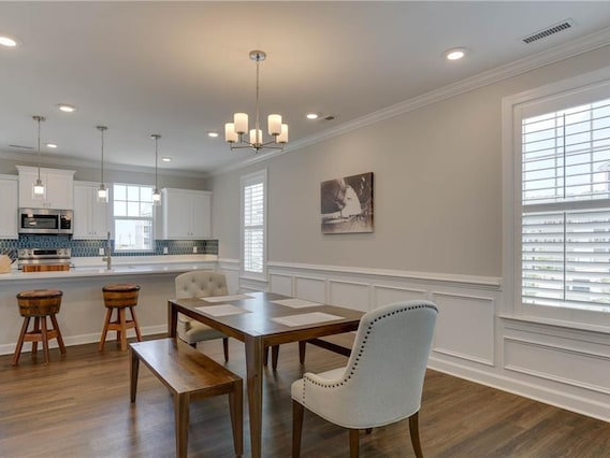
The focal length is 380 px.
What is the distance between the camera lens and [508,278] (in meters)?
3.21

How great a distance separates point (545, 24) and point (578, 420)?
273 centimetres

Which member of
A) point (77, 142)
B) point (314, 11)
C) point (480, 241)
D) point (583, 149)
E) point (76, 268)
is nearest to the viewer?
point (314, 11)

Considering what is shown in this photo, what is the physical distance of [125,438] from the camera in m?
2.38

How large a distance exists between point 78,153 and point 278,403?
5312 millimetres

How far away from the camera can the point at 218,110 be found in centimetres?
412

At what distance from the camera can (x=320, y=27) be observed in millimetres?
2551

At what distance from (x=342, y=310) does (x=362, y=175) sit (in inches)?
79.4

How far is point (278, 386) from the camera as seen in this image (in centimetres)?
330

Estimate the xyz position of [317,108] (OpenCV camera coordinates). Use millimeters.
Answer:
(129, -1298, 4102)

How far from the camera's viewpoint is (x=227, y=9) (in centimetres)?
231

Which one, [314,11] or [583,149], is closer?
[314,11]

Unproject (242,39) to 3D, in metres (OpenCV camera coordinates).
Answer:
(-0.44, -1.33, 2.67)

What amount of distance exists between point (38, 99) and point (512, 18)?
4.18 m

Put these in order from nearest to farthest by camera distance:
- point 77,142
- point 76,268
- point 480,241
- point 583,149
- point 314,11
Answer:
point 314,11, point 583,149, point 480,241, point 77,142, point 76,268

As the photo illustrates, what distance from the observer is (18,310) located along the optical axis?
161 inches

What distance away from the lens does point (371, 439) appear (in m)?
2.48

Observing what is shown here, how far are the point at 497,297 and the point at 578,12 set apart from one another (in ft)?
6.93

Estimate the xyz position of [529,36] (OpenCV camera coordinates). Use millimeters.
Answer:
(1584, -1361, 2756)

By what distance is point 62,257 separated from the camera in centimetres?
624

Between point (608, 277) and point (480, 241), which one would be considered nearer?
point (608, 277)

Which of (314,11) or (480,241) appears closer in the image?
(314,11)

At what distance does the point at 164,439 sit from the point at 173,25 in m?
2.67
